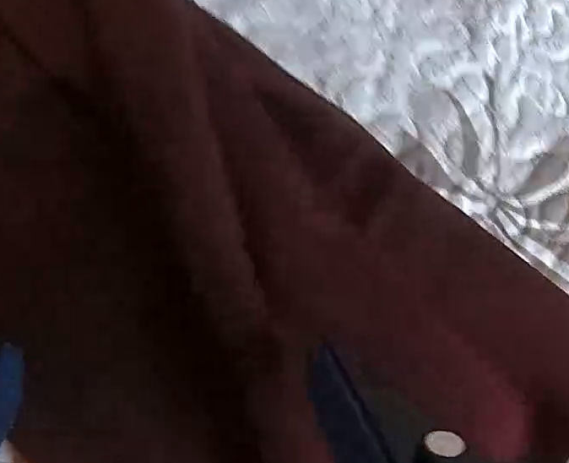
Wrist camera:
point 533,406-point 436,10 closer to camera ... point 533,406
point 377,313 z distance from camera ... 6.7 inches
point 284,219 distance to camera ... 7.1 inches
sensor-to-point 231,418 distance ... 6.6 inches
